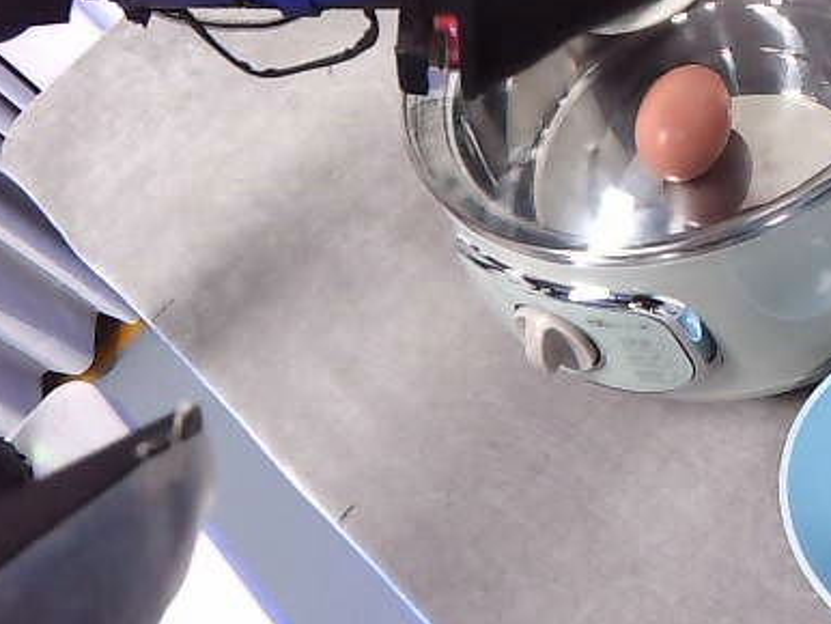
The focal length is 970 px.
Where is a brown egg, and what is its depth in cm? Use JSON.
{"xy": [687, 106], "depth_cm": 42.0}
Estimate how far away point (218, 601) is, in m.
0.495
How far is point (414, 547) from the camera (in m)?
0.461
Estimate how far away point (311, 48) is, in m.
0.717
